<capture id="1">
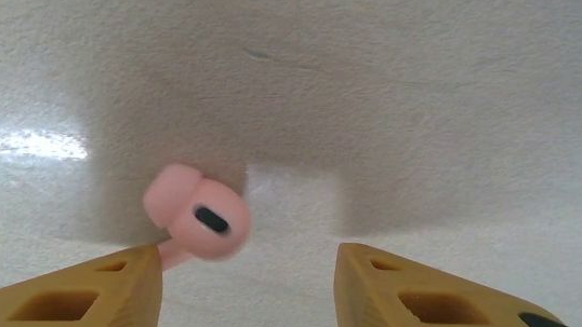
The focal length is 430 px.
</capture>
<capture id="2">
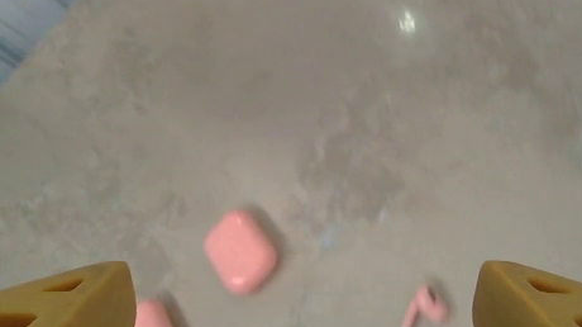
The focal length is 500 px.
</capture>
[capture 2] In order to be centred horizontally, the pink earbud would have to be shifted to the left.
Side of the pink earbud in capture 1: left.
